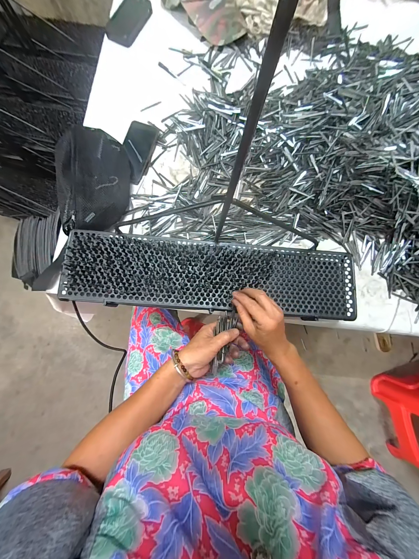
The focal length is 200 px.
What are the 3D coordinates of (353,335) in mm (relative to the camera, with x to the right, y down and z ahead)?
(804, 314, 1104)

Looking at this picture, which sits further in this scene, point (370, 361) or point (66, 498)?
point (370, 361)

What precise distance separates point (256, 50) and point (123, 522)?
1058 mm

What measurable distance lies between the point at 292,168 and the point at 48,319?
123.5 cm

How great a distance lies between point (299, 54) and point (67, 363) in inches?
60.29

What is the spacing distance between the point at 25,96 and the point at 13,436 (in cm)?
145.9

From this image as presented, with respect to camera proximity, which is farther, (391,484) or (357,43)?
(357,43)

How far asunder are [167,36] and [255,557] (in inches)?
42.22

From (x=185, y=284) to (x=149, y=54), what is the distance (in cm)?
71.0

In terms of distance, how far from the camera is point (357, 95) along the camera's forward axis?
478 mm

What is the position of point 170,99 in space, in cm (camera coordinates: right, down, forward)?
(-11.3, -52.2, 57.3)

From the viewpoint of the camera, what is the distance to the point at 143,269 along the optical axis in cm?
40.8

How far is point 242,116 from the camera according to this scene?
54.6 cm

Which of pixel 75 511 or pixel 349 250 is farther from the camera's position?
pixel 349 250

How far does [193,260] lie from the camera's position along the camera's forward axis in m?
0.420

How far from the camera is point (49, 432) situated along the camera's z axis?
954 millimetres

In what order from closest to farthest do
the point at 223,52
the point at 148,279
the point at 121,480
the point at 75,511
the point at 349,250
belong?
1. the point at 75,511
2. the point at 121,480
3. the point at 148,279
4. the point at 349,250
5. the point at 223,52

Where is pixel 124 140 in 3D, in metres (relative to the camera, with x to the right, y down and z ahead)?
(-0.221, -0.363, 0.515)

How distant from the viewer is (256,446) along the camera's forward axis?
25.9cm

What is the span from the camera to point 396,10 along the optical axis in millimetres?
661

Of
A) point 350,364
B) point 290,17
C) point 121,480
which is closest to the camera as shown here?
point 290,17

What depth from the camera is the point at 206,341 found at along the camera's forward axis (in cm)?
35.0

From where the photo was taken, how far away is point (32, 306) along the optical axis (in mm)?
999
